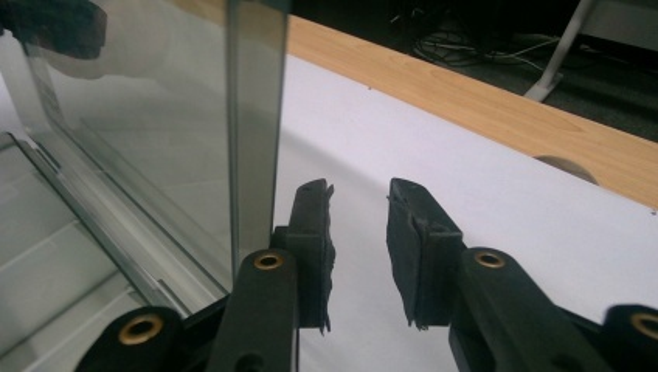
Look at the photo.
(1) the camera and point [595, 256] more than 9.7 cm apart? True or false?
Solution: true
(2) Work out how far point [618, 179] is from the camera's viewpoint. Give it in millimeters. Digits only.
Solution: 233
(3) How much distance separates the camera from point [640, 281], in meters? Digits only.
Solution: 0.165
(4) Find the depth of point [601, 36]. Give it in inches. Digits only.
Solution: 47.1
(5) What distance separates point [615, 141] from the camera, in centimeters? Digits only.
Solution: 25.9
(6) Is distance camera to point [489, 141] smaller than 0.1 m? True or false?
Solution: false
